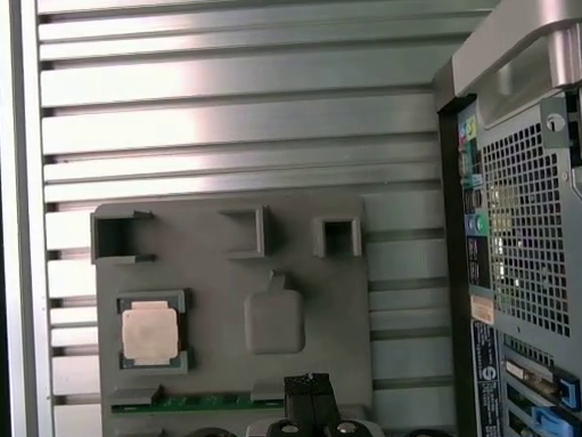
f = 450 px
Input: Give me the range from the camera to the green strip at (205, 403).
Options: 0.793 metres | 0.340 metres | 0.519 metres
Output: 0.340 metres
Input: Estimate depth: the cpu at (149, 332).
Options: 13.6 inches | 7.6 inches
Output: 13.6 inches
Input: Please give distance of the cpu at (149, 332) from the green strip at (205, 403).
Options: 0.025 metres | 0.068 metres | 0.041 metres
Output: 0.068 metres
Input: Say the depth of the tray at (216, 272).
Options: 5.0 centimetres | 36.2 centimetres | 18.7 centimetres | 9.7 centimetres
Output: 36.2 centimetres
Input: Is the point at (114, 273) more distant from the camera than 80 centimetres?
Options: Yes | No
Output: No
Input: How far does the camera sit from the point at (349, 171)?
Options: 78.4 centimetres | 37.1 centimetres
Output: 37.1 centimetres
